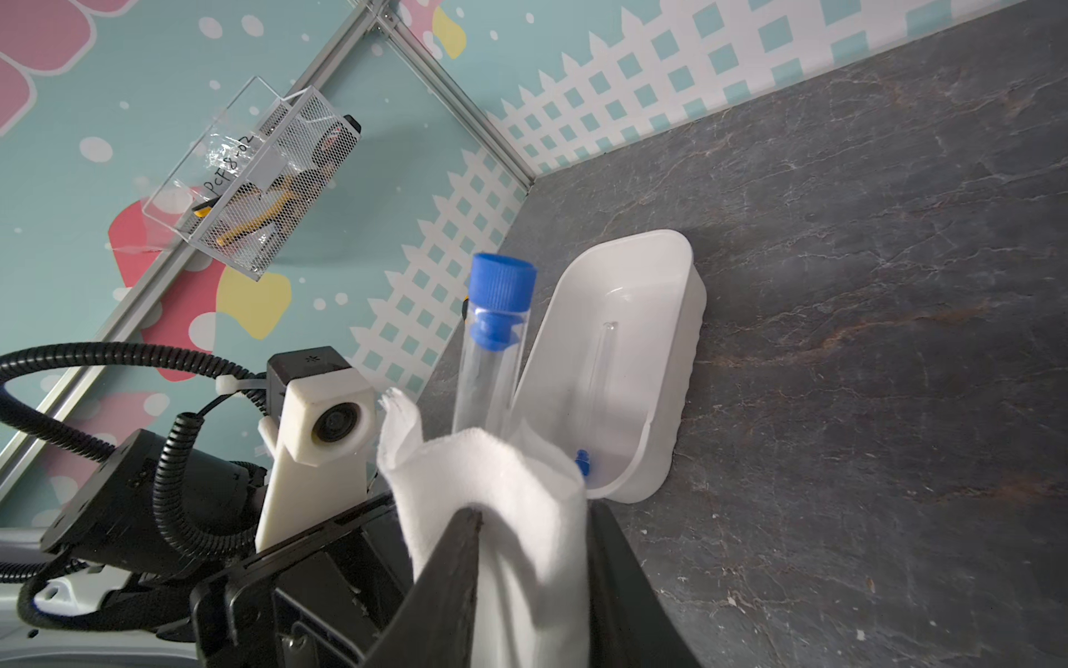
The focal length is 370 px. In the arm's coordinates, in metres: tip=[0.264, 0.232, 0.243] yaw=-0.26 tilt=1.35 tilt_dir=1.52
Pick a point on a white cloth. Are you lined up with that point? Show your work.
White cloth: pixel (519, 480)
Spot straight below the gripper: (803, 655)
Offset right in the picture ~ 0.015 m, after correcting for the viewing angle (in raw pixels, the point is left of the landing spot)
Offset up in the picture ~ 0.002 m
Picture right, in the arm's axes = (cos(yaw), sin(yaw)) = (cos(-0.26), sin(-0.26)) = (0.966, -0.257)
Picture up, in the arm's axes = (-sin(yaw), cos(yaw)) = (0.257, 0.966)
Move = offset right * picture right + offset up * picture up = 0.015 * (0.966, -0.257) + 0.002 * (0.257, 0.966) = (0.015, -0.002) m
New position = tip + move = (0.264, 0.232) + (0.015, -0.002) = (0.279, 0.230) m
Length of the move = sqrt(0.015**2 + (-0.002)**2) = 0.015 m
Lined up (within 0.02 m)? 0.015 < 0.02, so yes
